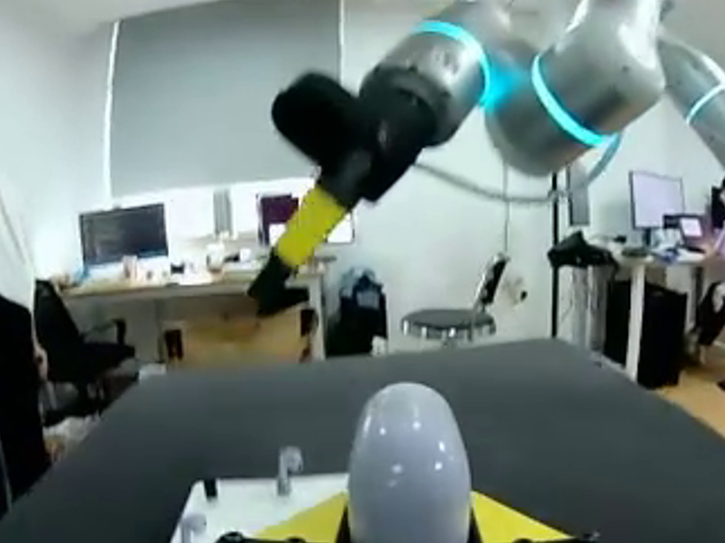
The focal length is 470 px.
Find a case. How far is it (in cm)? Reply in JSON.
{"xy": [409, 470], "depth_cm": 9.3}
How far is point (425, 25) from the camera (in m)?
0.38
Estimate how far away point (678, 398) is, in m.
2.12
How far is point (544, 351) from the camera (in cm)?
69.5
